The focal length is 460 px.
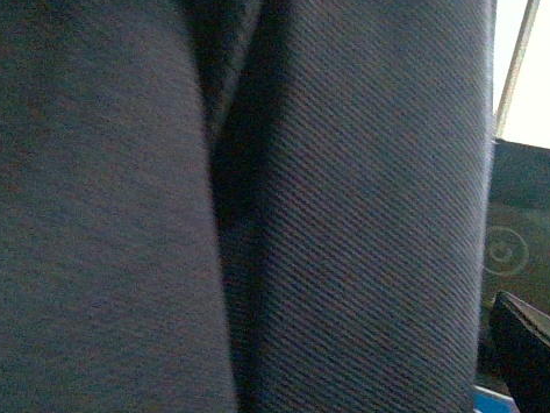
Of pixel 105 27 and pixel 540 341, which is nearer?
pixel 105 27

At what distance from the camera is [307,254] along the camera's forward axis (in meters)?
0.06

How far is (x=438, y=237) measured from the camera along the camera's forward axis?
0.07 metres

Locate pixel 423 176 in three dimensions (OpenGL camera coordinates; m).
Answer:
(0.021, 0.004, -0.066)

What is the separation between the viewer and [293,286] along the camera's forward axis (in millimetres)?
64

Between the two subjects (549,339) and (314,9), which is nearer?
(314,9)

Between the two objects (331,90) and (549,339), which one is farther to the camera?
(549,339)

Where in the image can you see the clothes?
(226, 199)

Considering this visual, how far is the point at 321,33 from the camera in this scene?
62 millimetres

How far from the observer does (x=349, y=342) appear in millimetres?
66

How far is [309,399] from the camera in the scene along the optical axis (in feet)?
0.22

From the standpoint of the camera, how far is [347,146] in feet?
0.21

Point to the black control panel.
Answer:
(529, 234)

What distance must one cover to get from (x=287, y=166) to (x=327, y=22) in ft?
0.07

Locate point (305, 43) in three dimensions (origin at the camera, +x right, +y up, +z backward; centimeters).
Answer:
(0.4, 2.1, -6.1)

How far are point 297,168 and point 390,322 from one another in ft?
0.09

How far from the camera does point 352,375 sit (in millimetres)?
66

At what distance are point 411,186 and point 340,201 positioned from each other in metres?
0.01
